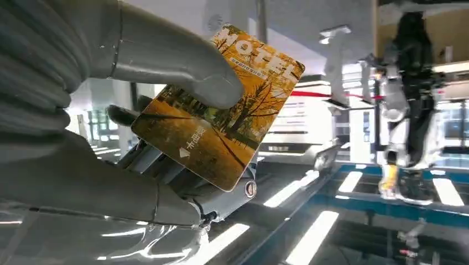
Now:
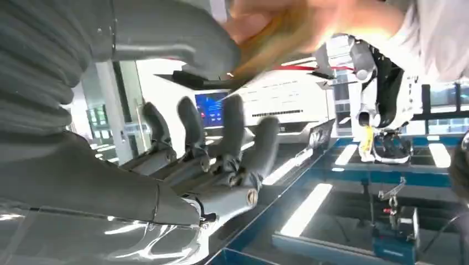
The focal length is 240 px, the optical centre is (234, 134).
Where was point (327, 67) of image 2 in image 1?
[341, 95]
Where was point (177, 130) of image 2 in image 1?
hidden
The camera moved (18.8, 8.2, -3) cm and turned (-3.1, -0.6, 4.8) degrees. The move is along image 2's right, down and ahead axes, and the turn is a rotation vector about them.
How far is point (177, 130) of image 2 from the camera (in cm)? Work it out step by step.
Match in image 1: hidden, so can't triangulate
Depth by eye ≈ 343.9 cm
